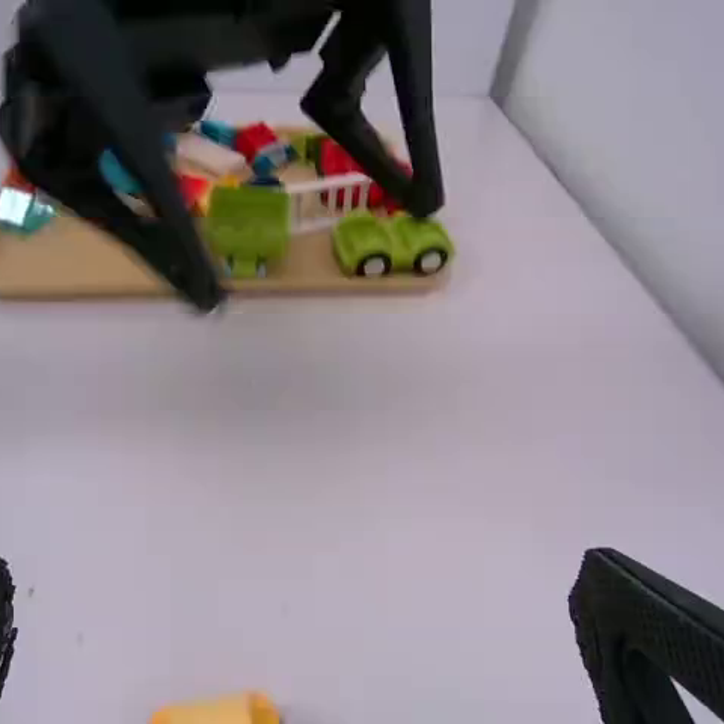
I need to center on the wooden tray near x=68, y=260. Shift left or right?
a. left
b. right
a. left
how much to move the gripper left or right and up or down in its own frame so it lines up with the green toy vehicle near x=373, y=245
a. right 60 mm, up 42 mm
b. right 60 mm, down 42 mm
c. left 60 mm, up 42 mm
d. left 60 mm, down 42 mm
b. right 60 mm, down 42 mm
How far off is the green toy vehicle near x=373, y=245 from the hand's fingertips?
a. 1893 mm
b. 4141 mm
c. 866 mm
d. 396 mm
d. 396 mm
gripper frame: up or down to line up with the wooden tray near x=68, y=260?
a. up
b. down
b. down
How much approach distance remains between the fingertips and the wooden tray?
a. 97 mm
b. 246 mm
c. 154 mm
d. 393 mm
d. 393 mm
